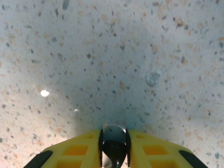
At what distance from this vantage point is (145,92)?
3.32 inches

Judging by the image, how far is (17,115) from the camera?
0.307 ft

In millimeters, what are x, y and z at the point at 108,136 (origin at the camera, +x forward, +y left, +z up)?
(94, 2, -35)

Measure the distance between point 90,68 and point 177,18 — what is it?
0.055 m

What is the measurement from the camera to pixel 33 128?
0.096 metres

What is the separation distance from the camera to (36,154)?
0.102m

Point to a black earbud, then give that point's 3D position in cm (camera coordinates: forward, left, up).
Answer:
[113, 148], at (8.5, -0.1, -4.0)

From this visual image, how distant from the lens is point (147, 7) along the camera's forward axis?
2.80 inches

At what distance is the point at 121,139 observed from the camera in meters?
0.094

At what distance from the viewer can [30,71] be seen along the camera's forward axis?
8.4 centimetres

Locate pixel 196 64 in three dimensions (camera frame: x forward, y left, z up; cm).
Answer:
(7.8, -4.8, 1.2)

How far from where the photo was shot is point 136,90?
8.4 cm

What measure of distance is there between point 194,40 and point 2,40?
110mm

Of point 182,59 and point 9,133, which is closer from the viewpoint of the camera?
point 182,59

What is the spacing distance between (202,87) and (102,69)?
0.061 metres

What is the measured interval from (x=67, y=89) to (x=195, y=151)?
0.319ft

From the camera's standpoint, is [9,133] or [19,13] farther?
[9,133]
